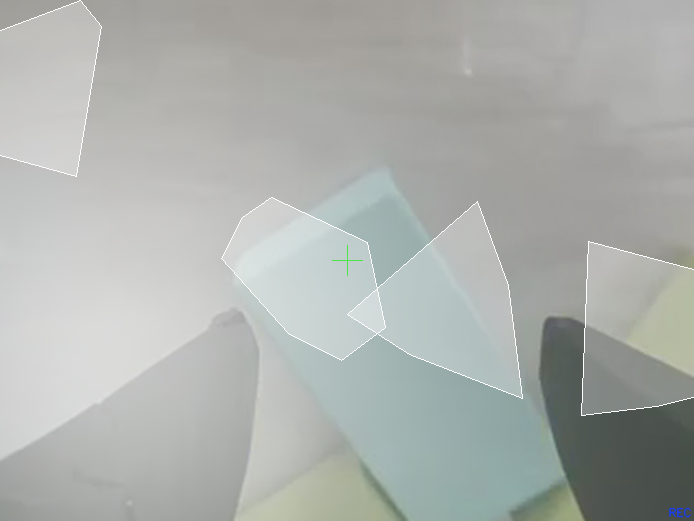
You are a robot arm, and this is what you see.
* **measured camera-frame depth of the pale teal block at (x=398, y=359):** 4.3 inches
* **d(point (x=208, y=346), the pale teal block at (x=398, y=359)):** 1.2 inches
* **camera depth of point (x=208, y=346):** 3.6 inches
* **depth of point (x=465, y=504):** 4.7 inches
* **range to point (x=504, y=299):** 4.9 inches
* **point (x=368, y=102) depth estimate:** 4.4 inches
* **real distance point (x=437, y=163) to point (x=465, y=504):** 2.3 inches
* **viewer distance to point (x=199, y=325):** 4.8 inches
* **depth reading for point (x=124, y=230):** 4.5 inches
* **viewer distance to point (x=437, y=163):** 4.5 inches
